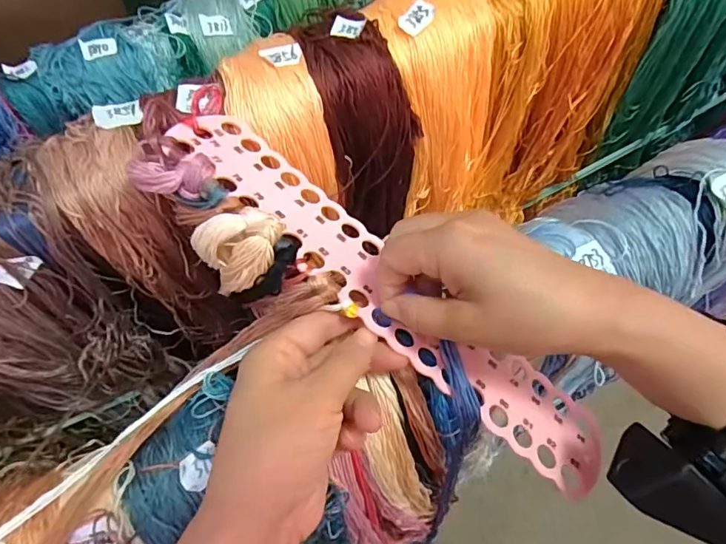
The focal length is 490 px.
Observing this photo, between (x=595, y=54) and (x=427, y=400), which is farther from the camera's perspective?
(x=595, y=54)

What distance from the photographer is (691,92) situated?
0.484 metres

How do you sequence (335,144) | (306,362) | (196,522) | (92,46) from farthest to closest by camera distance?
(92,46) > (335,144) > (306,362) > (196,522)

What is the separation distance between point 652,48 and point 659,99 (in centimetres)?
7.8

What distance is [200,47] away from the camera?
1.465 feet

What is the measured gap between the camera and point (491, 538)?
3.533 feet

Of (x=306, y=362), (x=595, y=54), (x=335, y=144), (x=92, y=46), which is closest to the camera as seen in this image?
(x=306, y=362)

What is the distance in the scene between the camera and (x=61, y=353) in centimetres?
35.6

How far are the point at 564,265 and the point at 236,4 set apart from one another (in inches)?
16.01

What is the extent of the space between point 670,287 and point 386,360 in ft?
0.637

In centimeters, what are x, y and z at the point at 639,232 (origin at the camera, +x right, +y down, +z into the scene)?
(17.2, -2.4, 29.3)

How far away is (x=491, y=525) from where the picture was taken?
3.559 feet

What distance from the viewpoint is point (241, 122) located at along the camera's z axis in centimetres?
29.8

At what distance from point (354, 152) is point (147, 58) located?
0.232 meters

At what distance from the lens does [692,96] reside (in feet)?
1.606

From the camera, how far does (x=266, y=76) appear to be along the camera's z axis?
29.9 centimetres

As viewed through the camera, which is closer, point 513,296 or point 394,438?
point 513,296

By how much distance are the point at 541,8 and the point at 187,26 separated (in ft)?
1.001

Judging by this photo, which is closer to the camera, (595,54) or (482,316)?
(482,316)

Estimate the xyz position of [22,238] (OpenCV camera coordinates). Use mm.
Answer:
(-193, -19, 288)

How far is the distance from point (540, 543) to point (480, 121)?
1.038 m

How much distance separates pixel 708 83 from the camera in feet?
1.586

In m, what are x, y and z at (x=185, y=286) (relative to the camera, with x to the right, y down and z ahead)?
(-0.129, 0.011, 0.363)
